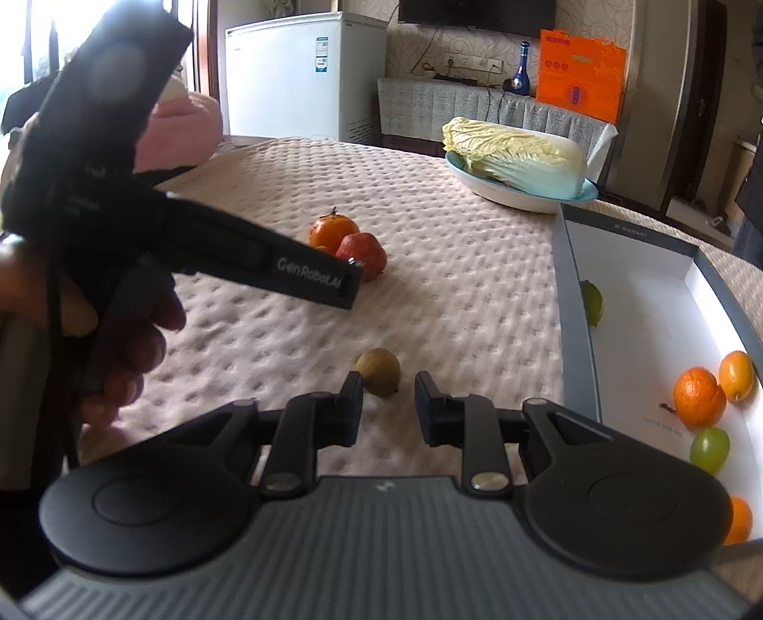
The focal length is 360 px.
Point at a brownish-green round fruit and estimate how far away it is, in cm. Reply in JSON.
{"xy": [377, 366], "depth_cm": 17.0}
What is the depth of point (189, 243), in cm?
9.4
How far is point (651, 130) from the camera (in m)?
1.422
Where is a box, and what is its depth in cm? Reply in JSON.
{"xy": [671, 317], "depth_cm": 23.3}
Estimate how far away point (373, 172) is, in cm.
45.3
